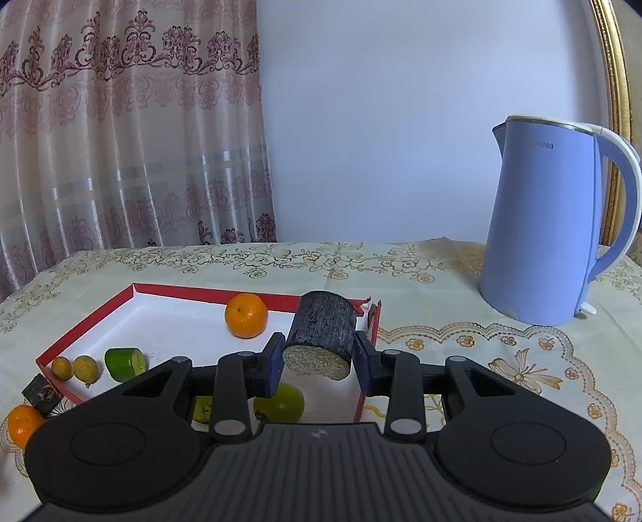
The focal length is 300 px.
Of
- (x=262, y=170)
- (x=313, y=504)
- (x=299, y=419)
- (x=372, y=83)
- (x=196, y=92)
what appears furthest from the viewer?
(x=262, y=170)

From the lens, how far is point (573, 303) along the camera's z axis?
25.9cm

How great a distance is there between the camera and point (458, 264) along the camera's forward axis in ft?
1.39

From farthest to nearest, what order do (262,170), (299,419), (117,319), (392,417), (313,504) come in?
(262,170) > (117,319) > (299,419) > (392,417) > (313,504)

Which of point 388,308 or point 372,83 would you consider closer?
point 388,308

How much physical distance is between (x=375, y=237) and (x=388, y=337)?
803mm

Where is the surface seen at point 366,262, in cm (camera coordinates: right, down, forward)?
(7.2, -0.9, 45.6)

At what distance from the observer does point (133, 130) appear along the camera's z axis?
73.5 cm

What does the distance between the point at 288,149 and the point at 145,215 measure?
0.60 m

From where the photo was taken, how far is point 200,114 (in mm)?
949

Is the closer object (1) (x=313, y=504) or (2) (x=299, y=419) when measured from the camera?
(1) (x=313, y=504)

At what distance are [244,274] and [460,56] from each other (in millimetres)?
843

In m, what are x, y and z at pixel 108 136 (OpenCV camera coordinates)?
(-0.665, -0.416, 0.710)

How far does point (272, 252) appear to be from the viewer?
50.8cm

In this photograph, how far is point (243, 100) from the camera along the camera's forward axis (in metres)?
1.07

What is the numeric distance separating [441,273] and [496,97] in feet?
2.11

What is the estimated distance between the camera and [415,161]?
2.874 ft

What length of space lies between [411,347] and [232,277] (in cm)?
27.4

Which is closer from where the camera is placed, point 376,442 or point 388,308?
point 376,442

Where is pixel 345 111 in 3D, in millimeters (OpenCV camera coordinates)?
(90, -536, 933)

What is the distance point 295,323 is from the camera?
13.3 centimetres

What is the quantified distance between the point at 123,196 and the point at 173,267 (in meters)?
0.57

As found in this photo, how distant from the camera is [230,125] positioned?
1.06m
